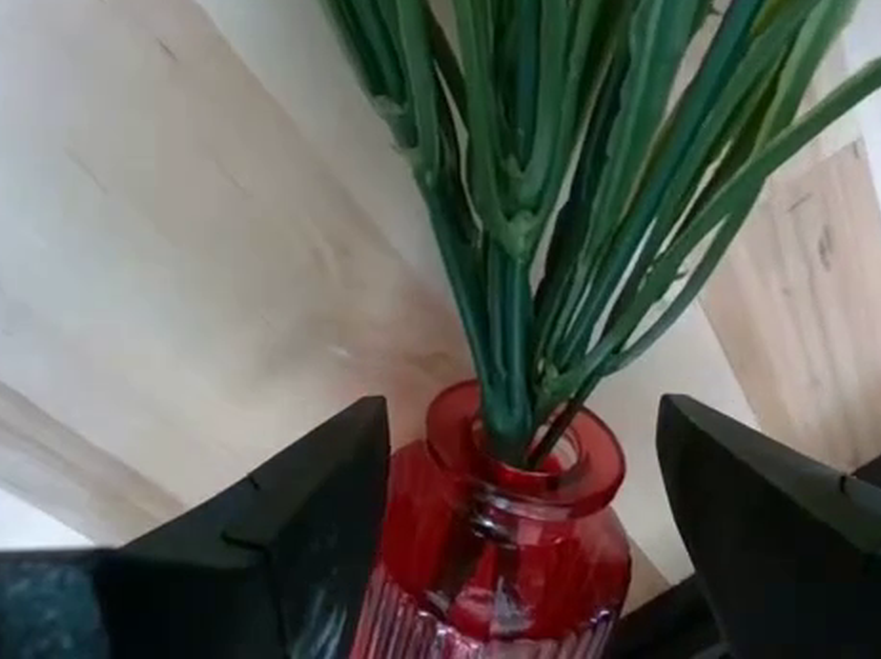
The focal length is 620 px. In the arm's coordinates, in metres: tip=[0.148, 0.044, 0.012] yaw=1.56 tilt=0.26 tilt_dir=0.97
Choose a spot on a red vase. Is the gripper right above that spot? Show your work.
Red vase: at (494, 526)
Going straight down, the gripper lands at: (528, 422)
Offset right in the picture ≈ -0.009 m
Offset up in the picture ≈ -0.011 m
Picture right, in the arm's axes = (cos(yaw), sin(yaw)) = (cos(1.56), sin(1.56)) = (0.011, 1.000)
Picture up, in the arm's axes = (-sin(yaw), cos(yaw)) = (-1.000, 0.011)
Move = offset right × picture right + offset up × picture up = -0.009 × (0.011, 1.000) + (-0.011) × (-1.000, 0.011) = (0.011, -0.009) m
Target = tip + move = (0.148, 0.044) + (0.011, -0.009) = (0.159, 0.035) m
Distance to move = √(0.011² + (-0.009)²) = 0.014 m
Lined up (within 0.02 m)? 0.014 < 0.02, so yes
